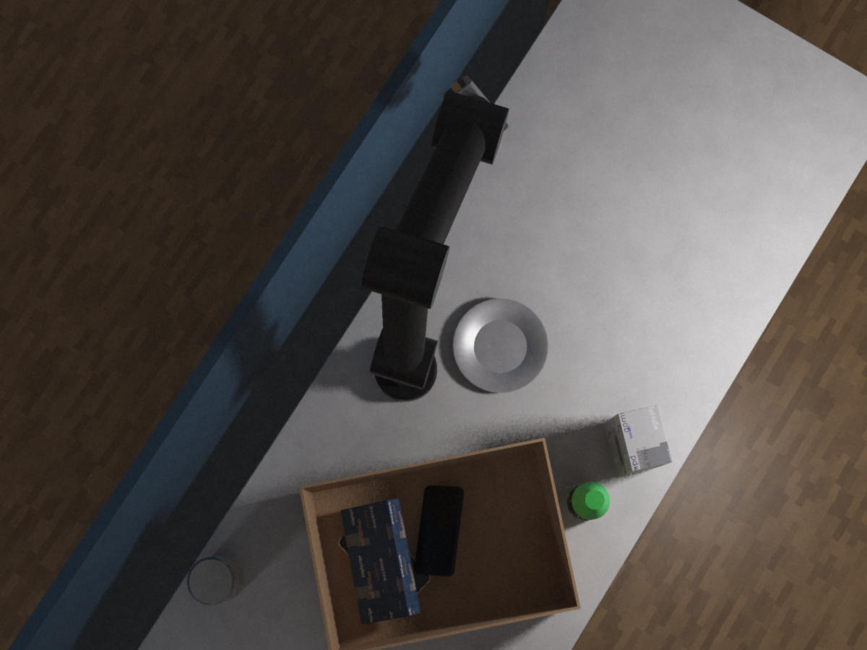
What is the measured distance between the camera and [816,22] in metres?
3.055

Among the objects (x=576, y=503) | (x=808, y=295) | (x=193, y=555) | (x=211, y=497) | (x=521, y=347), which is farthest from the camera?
(x=808, y=295)

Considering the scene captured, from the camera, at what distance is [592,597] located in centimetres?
220.6

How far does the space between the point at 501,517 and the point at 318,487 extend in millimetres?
313

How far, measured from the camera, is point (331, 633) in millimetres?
2077

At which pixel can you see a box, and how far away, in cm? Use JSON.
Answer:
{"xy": [637, 440], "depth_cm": 207.5}

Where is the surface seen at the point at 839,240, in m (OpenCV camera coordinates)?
(0.886, -0.183, 2.976)

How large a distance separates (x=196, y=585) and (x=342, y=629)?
254 millimetres

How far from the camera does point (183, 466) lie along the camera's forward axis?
2.154 m

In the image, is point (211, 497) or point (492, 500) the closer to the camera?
point (492, 500)

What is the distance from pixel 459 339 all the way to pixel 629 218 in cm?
35.6

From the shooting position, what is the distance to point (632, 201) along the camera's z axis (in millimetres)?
2311

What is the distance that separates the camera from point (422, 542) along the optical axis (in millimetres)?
2197

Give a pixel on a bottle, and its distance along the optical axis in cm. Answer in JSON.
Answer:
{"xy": [588, 501], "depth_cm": 208.6}

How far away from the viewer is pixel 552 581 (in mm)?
2207

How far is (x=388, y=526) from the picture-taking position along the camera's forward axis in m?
2.149

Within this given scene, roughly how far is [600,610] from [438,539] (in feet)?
2.586

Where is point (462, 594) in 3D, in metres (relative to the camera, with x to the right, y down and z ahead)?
(0.047, 0.435, 2.204)

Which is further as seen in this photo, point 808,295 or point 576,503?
point 808,295
